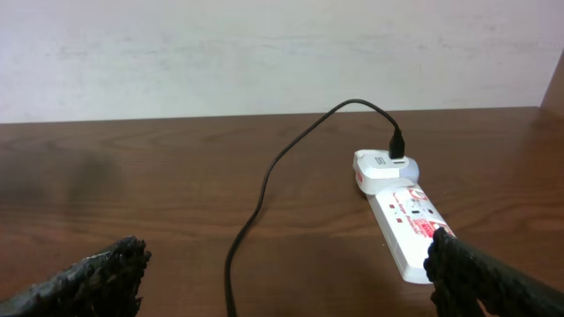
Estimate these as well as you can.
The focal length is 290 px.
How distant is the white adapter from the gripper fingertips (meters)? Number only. 0.251
